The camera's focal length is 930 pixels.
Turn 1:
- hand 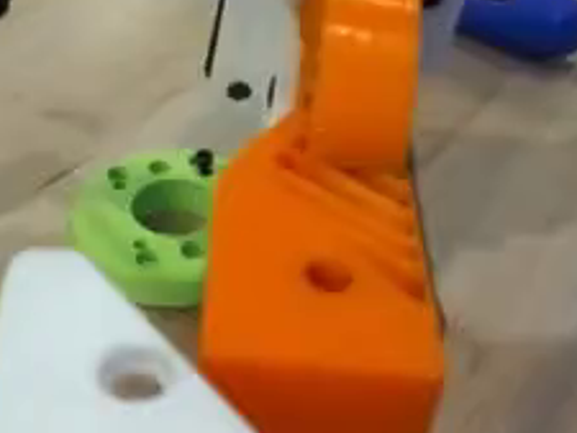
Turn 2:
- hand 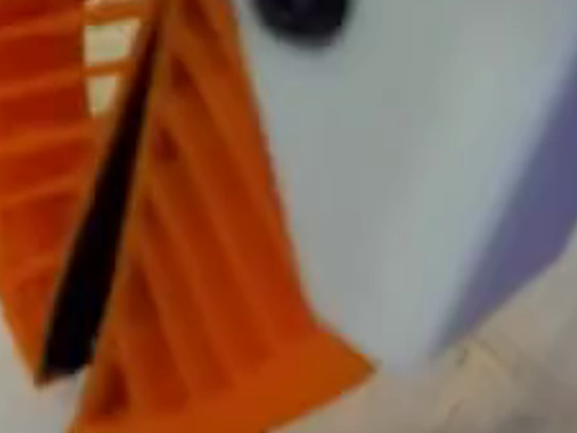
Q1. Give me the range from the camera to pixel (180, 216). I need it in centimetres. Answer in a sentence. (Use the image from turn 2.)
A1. The image puts pixel (180, 216) at a depth of 12.0 cm.

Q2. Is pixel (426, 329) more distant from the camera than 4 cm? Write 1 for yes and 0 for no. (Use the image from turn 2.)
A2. 1

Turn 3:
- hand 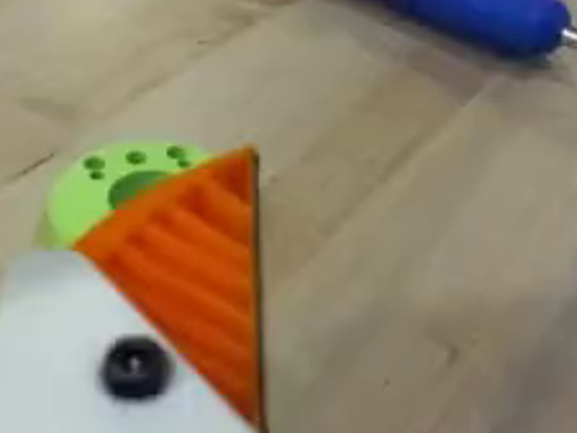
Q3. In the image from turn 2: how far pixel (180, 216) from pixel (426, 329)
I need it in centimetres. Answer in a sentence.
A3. Measured in 3D, the distance from pixel (180, 216) to pixel (426, 329) is 4.0 cm.

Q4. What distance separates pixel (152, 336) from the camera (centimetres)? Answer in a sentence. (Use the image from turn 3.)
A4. The depth of pixel (152, 336) is 13.8 cm.

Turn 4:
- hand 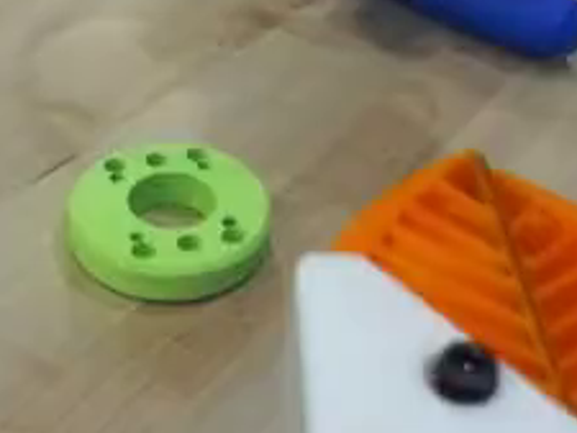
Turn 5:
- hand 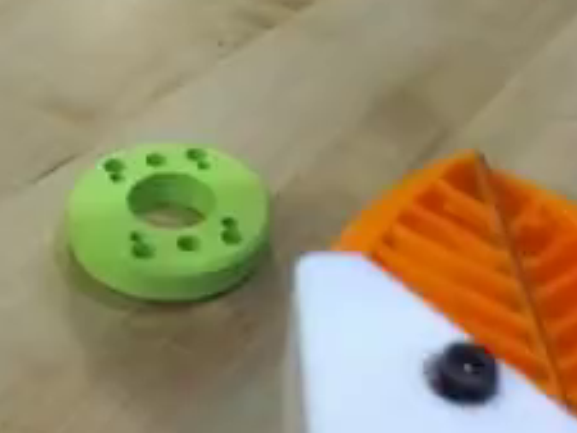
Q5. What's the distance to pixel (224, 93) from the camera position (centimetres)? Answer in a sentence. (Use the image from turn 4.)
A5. Pixel (224, 93) appears at a camera distance of 51.1 cm.

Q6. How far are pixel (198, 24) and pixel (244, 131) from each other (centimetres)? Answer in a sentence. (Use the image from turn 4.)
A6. The actual distance between pixel (198, 24) and pixel (244, 131) is close to 11.4 cm.

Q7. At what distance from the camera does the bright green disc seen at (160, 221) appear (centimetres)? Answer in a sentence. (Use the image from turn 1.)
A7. The distance from the camera to the bright green disc seen at (160, 221) comes out to 42.5 cm.

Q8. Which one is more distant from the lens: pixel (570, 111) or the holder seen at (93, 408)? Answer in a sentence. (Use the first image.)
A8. Checking pixel (570, 111) against the holder seen at (93, 408), the farther from the camera turns out to be pixel (570, 111).

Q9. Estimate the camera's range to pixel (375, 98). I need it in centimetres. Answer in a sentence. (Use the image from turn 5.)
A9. The distance from the camera to pixel (375, 98) comes out to 52.2 cm.

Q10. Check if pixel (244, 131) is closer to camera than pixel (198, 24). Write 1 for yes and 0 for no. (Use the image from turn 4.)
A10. 1

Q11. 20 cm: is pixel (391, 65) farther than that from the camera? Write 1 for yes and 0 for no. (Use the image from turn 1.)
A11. 0

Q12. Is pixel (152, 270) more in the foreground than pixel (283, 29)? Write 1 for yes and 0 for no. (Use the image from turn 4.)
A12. 1

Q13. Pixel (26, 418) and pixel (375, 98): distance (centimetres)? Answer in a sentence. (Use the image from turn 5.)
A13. The distance of pixel (26, 418) from pixel (375, 98) is about 27.1 cm.

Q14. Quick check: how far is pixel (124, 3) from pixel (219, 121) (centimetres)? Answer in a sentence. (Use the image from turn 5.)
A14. The estimated distance from pixel (219, 121) to pixel (124, 3) is 13.8 cm.

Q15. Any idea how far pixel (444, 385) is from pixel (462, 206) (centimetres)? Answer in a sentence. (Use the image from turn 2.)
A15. The Euclidean distance from pixel (444, 385) to pixel (462, 206) measures 29.7 cm.

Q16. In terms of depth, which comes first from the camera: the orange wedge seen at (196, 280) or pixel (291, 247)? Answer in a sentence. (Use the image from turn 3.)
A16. Of the orange wedge seen at (196, 280) and pixel (291, 247), nearest the camera position is the orange wedge seen at (196, 280).

